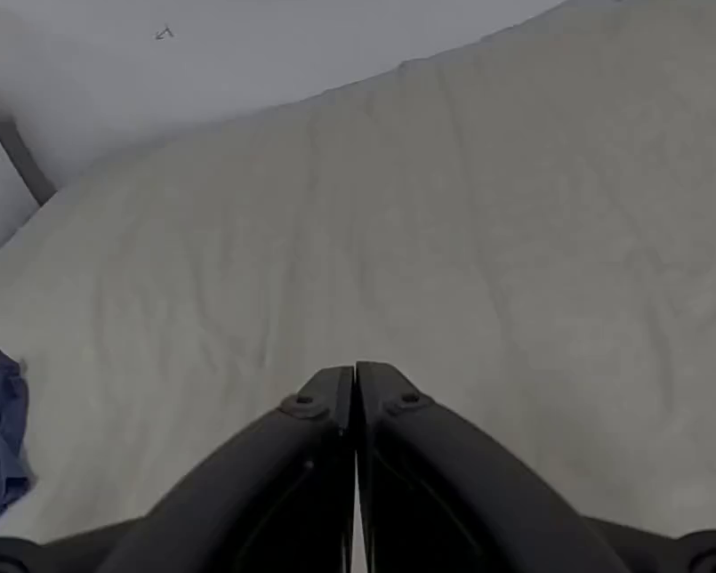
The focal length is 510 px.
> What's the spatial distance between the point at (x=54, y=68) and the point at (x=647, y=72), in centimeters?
144.5 centimetres
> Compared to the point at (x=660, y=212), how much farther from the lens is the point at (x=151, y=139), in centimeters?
85.7 centimetres
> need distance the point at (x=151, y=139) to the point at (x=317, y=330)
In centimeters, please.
105.1 centimetres
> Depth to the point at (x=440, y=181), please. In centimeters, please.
62.1 centimetres
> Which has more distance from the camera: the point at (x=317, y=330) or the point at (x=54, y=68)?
the point at (x=54, y=68)
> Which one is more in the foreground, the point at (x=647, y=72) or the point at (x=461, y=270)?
the point at (x=461, y=270)
